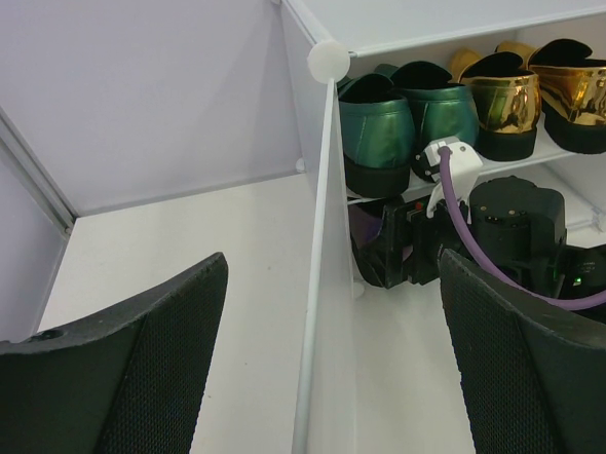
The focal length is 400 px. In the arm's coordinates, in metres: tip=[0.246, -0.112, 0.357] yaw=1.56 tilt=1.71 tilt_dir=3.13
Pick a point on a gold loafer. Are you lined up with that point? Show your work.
Gold loafer: at (582, 88)
Where the gripper would land if it went straight down: below the picture
Offset right in the picture ~ 0.280 m
Offset up in the picture ~ 0.335 m
Picture right, in the arm's axes = (cos(yaw), sin(yaw)) = (cos(1.56), sin(1.56)) = (0.011, 1.000)
Picture up, in the arm's axes = (-sin(yaw), cos(yaw)) = (-1.000, 0.011)
Move = offset right * picture right + offset up * picture up = 0.280 * (0.011, 1.000) + 0.335 * (-1.000, 0.011) = (-0.332, 0.284) m
Target = tip + move = (0.246, -0.112) + (-0.332, 0.284) = (-0.086, 0.172) m
Length of the move = sqrt((-0.332)**2 + 0.284**2) = 0.437 m
Lined up (within 0.02 m)? 0.437 >= 0.02, so no
